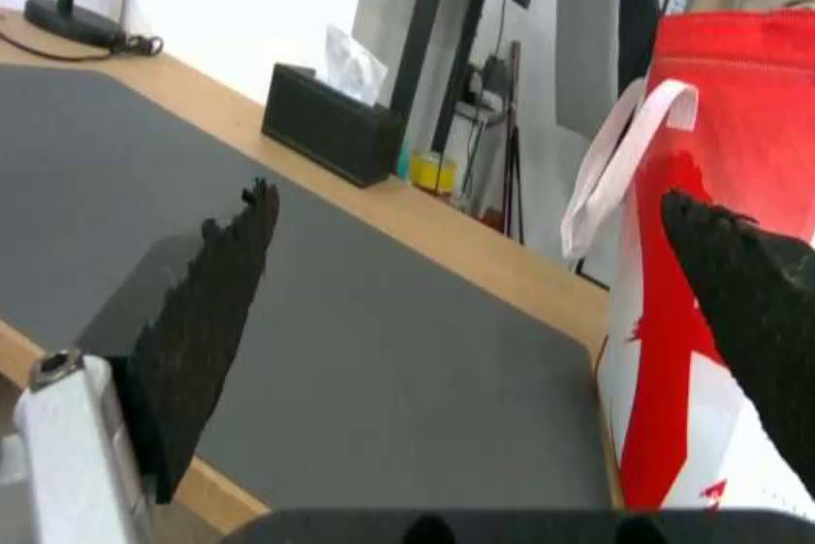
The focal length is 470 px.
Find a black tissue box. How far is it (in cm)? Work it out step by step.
Location: (352, 137)
Opposite edges: (267, 99), (397, 158)
Apparent size = √((397 - 267)² + (158 - 99)²) = 143 px
Actual size ≈ 23.7 cm
Distance = focal length × actual size / apparent size = 470 × 23.7 / 143 = 77.9 cm
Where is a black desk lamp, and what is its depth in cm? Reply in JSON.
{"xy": [57, 16], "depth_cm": 81.6}
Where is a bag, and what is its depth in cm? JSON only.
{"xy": [765, 112], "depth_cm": 25.5}
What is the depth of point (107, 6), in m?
1.020
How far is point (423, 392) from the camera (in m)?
0.404
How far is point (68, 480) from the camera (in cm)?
5.9
